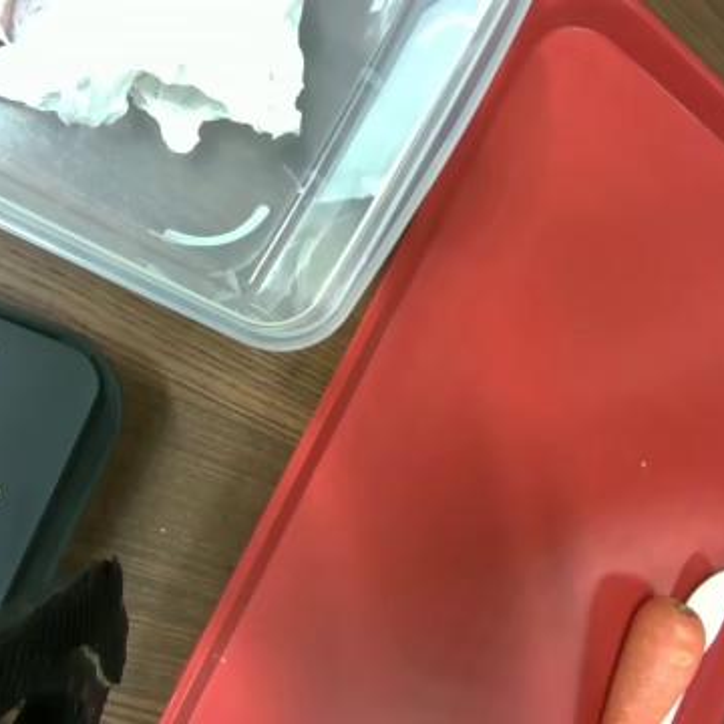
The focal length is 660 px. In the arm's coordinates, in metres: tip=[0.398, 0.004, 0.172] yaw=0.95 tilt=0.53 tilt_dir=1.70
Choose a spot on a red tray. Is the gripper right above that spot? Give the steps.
Red tray: at (576, 441)
Going straight down, the gripper lands at: (263, 402)
Error right in the picture ≈ 0.150 m
Error up in the picture ≈ -0.027 m
Picture right, in the arm's axes = (cos(yaw), sin(yaw)) = (cos(0.95), sin(0.95)) = (0.582, 0.813)
Picture up, in the arm's axes = (-sin(yaw), cos(yaw)) = (-0.813, 0.582)
Move = error right * picture right + error up * picture up = 0.150 * (0.582, 0.813) + (-0.027) * (-0.813, 0.582) = (0.109, 0.106) m
Target = tip + move = (0.398, 0.004) + (0.109, 0.106) = (0.507, 0.110) m
Distance to move = sqrt(0.109^2 + 0.106^2) = 0.152 m
Lined up (within 0.02 m)? 0.152 >= 0.02, so no
